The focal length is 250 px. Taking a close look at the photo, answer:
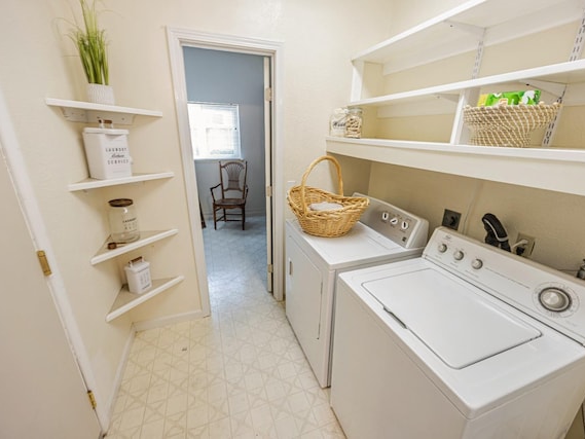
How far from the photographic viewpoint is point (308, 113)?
192cm

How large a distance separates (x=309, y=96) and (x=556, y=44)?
4.23ft

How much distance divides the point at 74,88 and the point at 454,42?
6.77ft

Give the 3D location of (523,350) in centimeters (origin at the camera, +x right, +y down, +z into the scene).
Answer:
(71, 40, 78)

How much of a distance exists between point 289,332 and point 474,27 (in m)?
2.18

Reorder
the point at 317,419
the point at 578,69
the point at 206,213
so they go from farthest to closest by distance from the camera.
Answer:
the point at 206,213 → the point at 317,419 → the point at 578,69

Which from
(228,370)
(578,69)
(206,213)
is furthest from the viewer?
(206,213)

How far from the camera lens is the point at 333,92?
6.28ft

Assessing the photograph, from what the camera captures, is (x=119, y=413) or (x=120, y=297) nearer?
(x=119, y=413)

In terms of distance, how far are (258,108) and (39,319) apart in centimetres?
405

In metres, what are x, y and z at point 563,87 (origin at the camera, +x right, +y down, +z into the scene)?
(1.05, -0.51, 0.98)

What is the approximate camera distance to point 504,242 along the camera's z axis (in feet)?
3.75

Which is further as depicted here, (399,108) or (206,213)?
(206,213)

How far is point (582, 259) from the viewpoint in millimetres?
979

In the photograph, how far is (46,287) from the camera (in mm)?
997

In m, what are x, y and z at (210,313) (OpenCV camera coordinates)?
(-0.70, 0.80, 2.19)

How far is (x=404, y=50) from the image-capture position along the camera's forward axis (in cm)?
167

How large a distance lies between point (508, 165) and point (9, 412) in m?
1.72

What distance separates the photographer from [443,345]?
2.58 ft

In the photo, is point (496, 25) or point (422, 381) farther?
point (496, 25)

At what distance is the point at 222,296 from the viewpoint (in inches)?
95.9

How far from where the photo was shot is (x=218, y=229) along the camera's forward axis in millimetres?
4043

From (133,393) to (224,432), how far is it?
0.64 m
